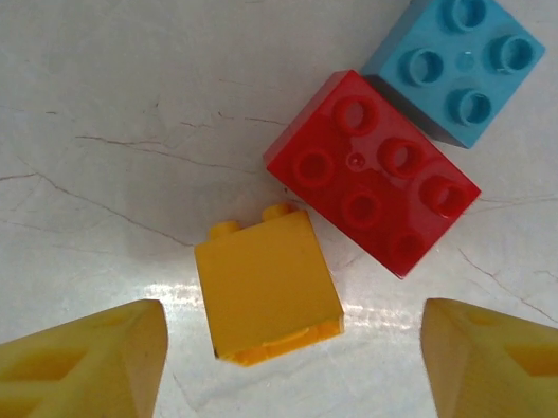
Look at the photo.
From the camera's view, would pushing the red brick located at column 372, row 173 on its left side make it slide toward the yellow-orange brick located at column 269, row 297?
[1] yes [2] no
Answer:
2
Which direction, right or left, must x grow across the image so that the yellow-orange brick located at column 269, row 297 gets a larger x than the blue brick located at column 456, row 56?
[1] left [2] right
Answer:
1
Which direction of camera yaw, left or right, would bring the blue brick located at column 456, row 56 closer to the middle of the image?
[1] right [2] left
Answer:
1
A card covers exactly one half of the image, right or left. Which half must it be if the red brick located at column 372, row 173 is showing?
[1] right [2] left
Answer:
2
